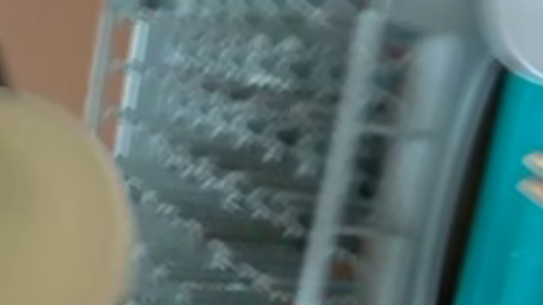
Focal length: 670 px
In this picture, how far from the camera is pixel (382, 46)? Report lengths in millimetres. Answer: 341 mm
Is pixel (351, 245) more than 500 mm from where the picture was taken? Answer: no
Could you tell me how far apart pixel (479, 117) and pixel (264, 102) really are? Report lengths in millimetres. Answer: 240 mm
Looking at this photo, is pixel (423, 272) or pixel (264, 102) farther from where the picture was taken? Answer: pixel (264, 102)
Less than 900 mm from the camera: is that where pixel (479, 117) is? Answer: yes
Of pixel (409, 150) and pixel (328, 54), which sits deeper in the scene? Answer: pixel (328, 54)
Tell me how far it is between pixel (328, 54) and pixel (423, 272). Report lengths in millimetres. Answer: 195 mm
